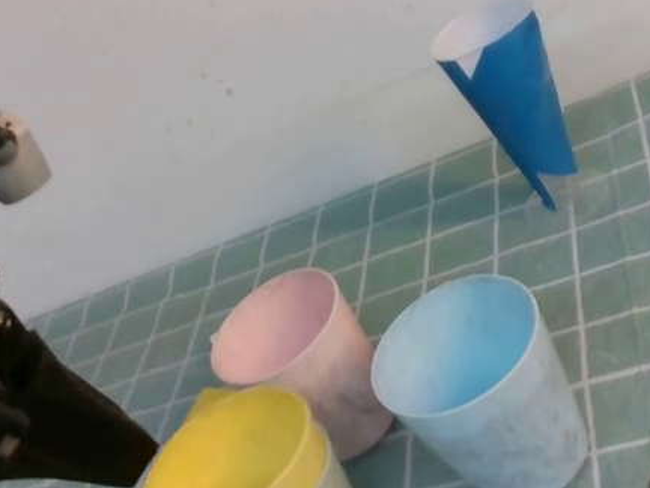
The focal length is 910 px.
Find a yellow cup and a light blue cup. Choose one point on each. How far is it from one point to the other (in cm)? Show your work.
Yellow cup: pixel (232, 476), depth ~ 40.8 cm
Light blue cup: pixel (467, 369), depth ~ 42.9 cm
Gap across the image ~ 11.8 cm
Depth gap = 42.9 - 40.8 = 2.1 cm
Total distance = sqrt(gap across the image**2 + depth gap**2) = sqrt(11.8**2 + 2.1**2) = 12.0 cm
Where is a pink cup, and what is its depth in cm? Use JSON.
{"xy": [292, 336], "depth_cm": 50.4}
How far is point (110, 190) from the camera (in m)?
0.74
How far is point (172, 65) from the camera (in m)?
0.64
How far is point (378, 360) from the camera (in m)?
0.40
